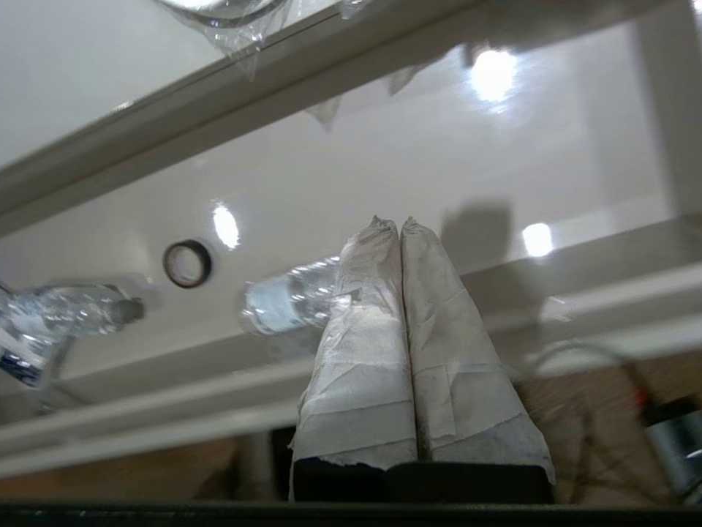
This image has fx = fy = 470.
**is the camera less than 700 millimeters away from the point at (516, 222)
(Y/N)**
Y

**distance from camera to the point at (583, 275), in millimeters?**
470 millimeters

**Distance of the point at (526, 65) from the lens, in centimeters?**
46.7 centimeters

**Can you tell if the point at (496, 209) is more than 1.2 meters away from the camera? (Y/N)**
N

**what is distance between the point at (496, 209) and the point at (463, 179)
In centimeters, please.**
4.8 centimeters

